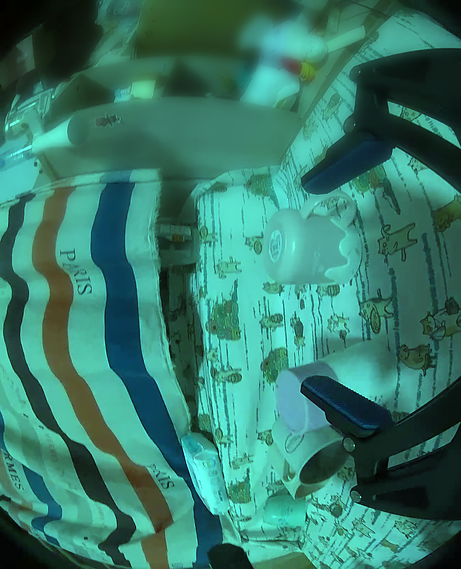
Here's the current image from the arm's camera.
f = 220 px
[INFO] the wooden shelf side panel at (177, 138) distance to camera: 12.4 in
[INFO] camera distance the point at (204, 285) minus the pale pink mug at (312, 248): 7.8 in
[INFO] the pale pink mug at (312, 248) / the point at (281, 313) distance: 9.4 in
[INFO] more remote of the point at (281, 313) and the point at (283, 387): the point at (281, 313)
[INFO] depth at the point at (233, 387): 14.4 in
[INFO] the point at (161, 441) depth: 14.4 in
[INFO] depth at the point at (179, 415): 15.5 in
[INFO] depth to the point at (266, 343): 15.9 in
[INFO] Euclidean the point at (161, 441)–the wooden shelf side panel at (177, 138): 24.1 in
